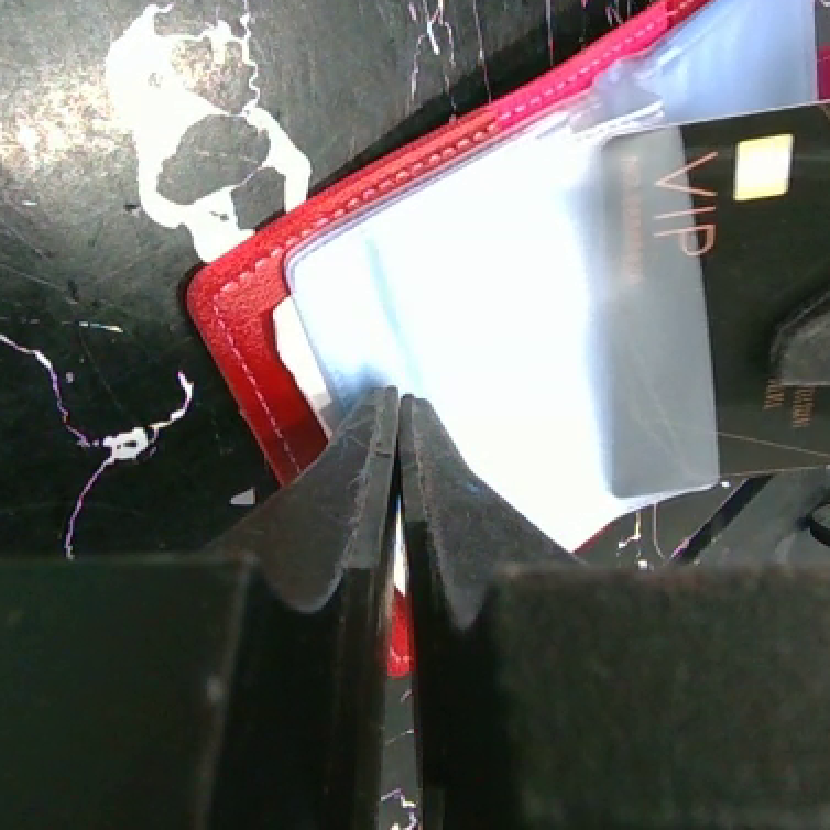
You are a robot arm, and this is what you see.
Right now, the black VIP card @ x=734, y=214 is 6.8 cm from the gripper tips.
